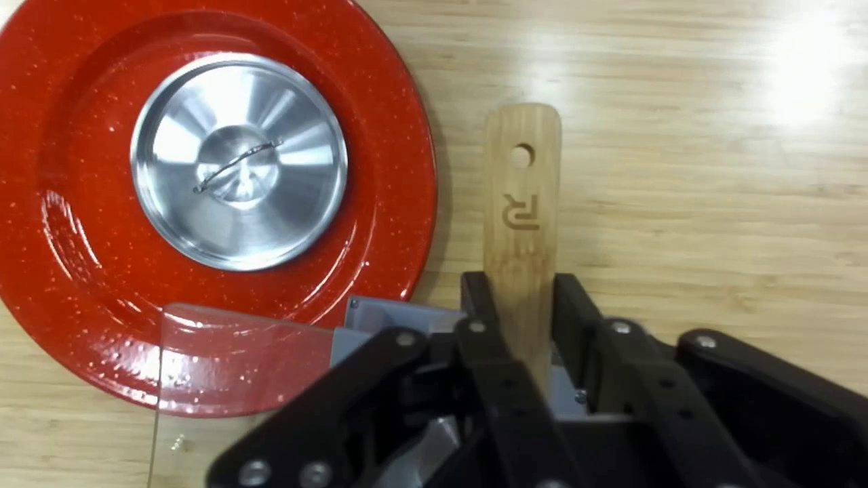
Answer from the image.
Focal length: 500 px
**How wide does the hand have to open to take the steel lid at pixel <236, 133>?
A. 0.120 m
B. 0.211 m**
A

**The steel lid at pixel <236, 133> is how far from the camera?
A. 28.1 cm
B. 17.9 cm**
A

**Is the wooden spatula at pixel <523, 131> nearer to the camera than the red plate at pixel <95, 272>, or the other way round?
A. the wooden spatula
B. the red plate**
A

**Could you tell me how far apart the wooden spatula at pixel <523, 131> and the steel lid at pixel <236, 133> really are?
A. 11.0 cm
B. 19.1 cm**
B

